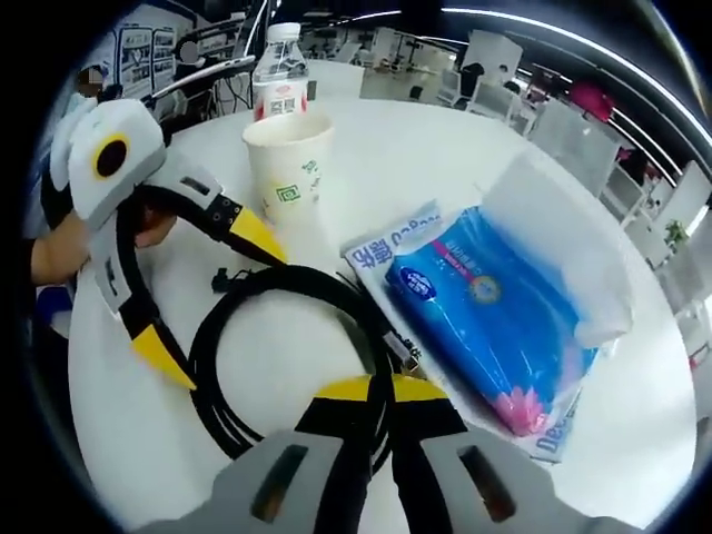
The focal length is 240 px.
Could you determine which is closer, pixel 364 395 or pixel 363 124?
pixel 364 395

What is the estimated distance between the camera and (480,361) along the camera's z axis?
106 millimetres

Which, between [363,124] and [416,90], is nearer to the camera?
[363,124]

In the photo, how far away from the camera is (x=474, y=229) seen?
0.437 feet

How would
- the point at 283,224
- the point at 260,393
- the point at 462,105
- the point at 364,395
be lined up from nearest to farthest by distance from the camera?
the point at 364,395 < the point at 260,393 < the point at 283,224 < the point at 462,105

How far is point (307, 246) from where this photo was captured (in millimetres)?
188

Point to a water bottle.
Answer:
(278, 83)

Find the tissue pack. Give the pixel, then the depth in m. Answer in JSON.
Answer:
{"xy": [490, 312], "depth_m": 0.117}

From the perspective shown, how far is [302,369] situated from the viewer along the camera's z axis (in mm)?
131

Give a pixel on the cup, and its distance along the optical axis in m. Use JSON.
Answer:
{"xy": [289, 167], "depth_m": 0.147}

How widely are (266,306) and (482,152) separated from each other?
45.6cm

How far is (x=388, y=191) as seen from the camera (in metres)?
0.251

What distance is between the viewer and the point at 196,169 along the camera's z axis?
0.392 feet

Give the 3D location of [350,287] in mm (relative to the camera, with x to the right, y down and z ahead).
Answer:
(-18, 11, 168)

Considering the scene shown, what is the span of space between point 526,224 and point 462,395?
100 mm

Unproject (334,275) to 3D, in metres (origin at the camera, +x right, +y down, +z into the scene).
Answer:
(-0.031, 0.003, 0.175)

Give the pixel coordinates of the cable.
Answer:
(289,345)

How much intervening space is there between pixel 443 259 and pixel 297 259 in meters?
0.110

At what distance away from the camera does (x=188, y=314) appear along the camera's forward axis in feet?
0.443

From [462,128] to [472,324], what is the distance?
1.828ft

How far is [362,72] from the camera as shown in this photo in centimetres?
136.3
